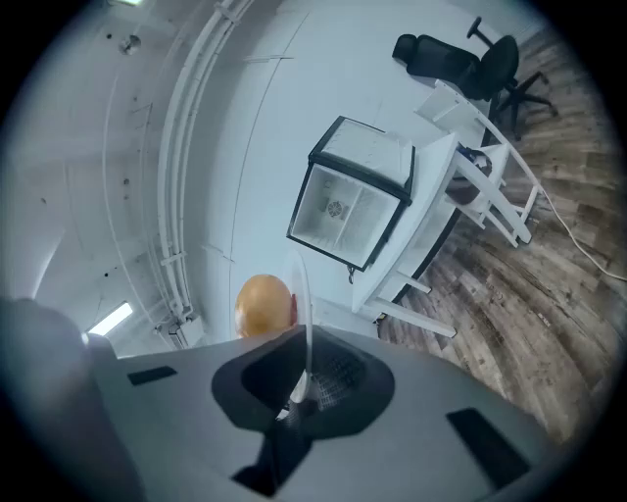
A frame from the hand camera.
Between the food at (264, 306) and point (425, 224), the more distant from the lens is point (425, 224).
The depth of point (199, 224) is 68.3 inches.
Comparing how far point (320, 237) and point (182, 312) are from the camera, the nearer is point (320, 237).
